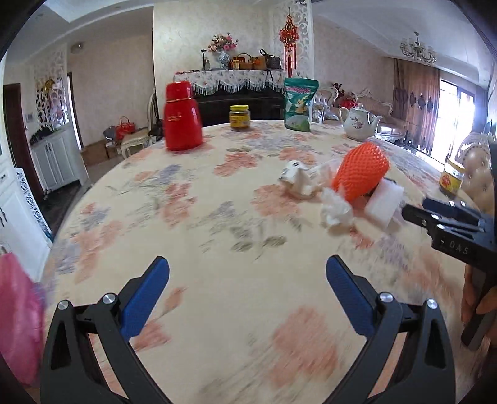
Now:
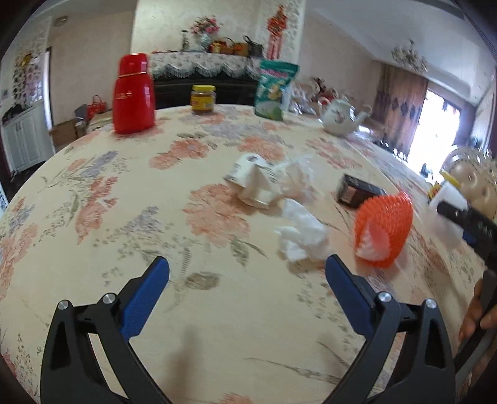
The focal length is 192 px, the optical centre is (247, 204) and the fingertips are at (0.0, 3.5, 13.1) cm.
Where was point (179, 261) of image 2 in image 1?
[256, 232]
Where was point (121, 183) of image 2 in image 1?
[195, 187]
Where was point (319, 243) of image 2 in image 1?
[347, 213]
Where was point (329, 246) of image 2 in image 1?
[354, 216]
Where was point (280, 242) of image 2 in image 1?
[321, 216]
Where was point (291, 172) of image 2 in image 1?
[323, 172]
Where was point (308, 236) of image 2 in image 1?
[340, 209]
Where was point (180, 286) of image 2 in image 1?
[260, 245]
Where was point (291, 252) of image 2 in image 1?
[329, 221]
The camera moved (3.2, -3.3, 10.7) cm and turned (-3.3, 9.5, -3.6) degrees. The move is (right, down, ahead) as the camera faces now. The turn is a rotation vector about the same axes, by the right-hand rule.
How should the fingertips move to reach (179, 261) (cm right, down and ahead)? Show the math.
In image 1: (256, 232)
Lens distortion: too large to triangulate
Depth ≈ 17.4 cm
Right of the camera ≈ -6.7 cm
Down from the camera ≈ 5.6 cm
From the fingertips = (right, down, depth) - fingertips = (-6.7, 5.6, 17.4) - (0.0, 3.5, 13.1) = (-6.7, 2.1, 4.3) cm
Between the fingers? no
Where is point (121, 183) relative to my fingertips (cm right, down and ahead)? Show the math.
In image 1: (195, 187)
Lens distortion: too large to triangulate
Depth ≈ 25.8 cm
Right of the camera ≈ -20.1 cm
Down from the camera ≈ -3.4 cm
From the fingertips = (right, down, depth) - fingertips = (-20.1, -3.4, 25.8) - (0.0, 3.5, 13.1) = (-20.1, -6.9, 12.7) cm
Between the fingers? no
